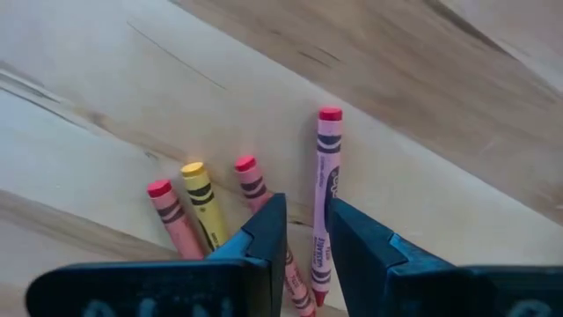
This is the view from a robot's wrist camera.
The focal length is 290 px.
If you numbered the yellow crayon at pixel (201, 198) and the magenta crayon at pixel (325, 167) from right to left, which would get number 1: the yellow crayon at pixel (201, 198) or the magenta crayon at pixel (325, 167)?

The magenta crayon

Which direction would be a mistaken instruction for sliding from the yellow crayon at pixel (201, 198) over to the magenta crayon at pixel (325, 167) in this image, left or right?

Left

